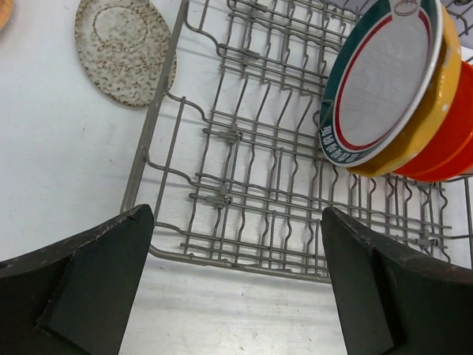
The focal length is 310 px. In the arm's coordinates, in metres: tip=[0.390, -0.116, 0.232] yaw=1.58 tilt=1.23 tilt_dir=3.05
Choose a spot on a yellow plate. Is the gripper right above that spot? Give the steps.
Yellow plate: pixel (429, 116)
Spot straight below the gripper: (190, 253)
Offset right in the image ≈ 0.180 m
Offset up in the image ≈ 0.105 m
Image right, in the arm's axes = (cos(yaw), sin(yaw)) = (cos(1.58), sin(1.58)) = (-0.009, 1.000)
Image up, in the arm's axes = (-sin(yaw), cos(yaw)) = (-1.000, -0.009)
Move = offset right × image right + offset up × image up = 0.180 × (-0.009, 1.000) + 0.105 × (-1.000, -0.009) = (-0.107, 0.179) m
New position = tip + move = (0.390, -0.116) + (-0.107, 0.179) = (0.283, 0.063) m
Distance to move = √((-0.107)² + 0.179²) = 0.209 m
Lined up (within 0.02 m)? 0.209 ≥ 0.02, so no
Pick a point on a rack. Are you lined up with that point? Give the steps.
Rack: pixel (232, 171)
Spot straight below the gripper: (190, 253)
Offset right in the image ≈ 0.043 m
Offset up in the image ≈ 0.098 m
Image right, in the arm's axes = (cos(yaw), sin(yaw)) = (cos(1.58), sin(1.58)) = (-0.009, 1.000)
Image up, in the arm's axes = (-sin(yaw), cos(yaw)) = (-1.000, -0.009)
Move = offset right × image right + offset up × image up = 0.043 × (-0.009, 1.000) + 0.098 × (-1.000, -0.009) = (-0.098, 0.042) m
New position = tip + move = (0.390, -0.116) + (-0.098, 0.042) = (0.292, -0.074) m
Distance to move = √((-0.098)² + 0.042²) = 0.107 m
Lined up (within 0.02 m)? 0.107 ≥ 0.02, so no
